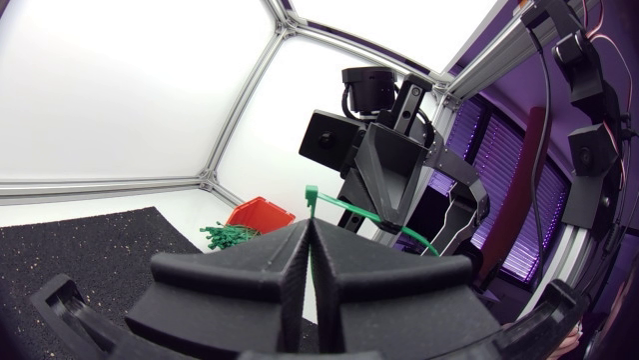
Need to know the nearer one: the surface at (295,68) or the surface at (404,111). Answer: the surface at (404,111)
For this image, determine the depth of the surface at (254,152). Answer: 0.878 meters
What's the depth of the surface at (265,132) in this frame? Answer: 0.870 meters
Depth check: which is nearer the camera, the surface at (476,80) or the surface at (358,81)? Answer: the surface at (358,81)
i need the depth for the surface at (307,35) Answer: 0.832 meters
What's the 3D distance the surface at (404,111) to the surface at (295,68)? Answer: 0.778 meters
Can you estimate how far the surface at (358,81) is from the surface at (307,35)? Answer: 0.735 meters
